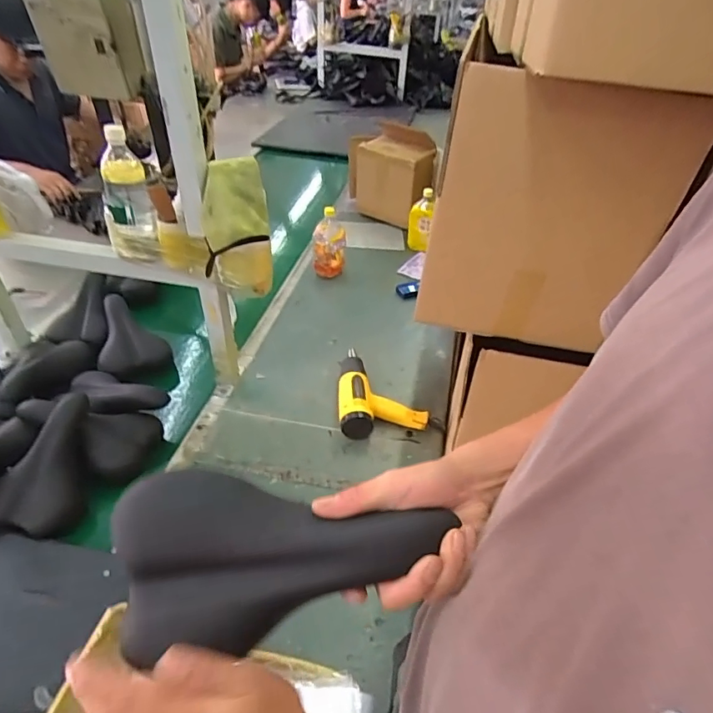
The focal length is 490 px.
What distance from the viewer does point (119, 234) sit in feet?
3.08

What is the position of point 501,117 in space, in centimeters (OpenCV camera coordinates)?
(16.9, -27.1, 59.0)

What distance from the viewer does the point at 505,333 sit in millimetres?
760

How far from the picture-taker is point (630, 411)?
0.774 feet

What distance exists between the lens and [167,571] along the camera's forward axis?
1.128ft

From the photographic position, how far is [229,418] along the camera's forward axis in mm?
1063

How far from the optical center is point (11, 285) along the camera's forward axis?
54.87 inches

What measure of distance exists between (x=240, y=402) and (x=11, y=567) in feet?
1.65

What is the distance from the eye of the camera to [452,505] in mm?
386

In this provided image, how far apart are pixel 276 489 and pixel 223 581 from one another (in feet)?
1.94

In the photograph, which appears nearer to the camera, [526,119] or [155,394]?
[526,119]

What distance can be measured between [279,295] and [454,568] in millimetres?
1191

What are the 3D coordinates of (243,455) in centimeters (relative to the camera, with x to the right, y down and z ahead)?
(-22.8, 20.7, 98.3)

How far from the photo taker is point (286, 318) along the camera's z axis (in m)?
1.36

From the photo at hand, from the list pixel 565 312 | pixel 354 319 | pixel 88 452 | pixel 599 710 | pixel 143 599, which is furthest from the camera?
pixel 354 319

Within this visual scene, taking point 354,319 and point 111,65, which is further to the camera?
point 111,65

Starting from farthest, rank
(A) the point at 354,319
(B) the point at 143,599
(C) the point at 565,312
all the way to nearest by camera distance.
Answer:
(A) the point at 354,319
(C) the point at 565,312
(B) the point at 143,599

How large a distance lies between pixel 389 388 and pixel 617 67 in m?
0.78

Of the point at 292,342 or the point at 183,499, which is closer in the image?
the point at 183,499

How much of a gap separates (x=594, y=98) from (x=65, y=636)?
97.8 centimetres

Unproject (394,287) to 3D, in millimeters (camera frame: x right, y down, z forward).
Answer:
(121, -200, 1515)

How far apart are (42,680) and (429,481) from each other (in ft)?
2.10

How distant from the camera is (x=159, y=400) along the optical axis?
3.223ft
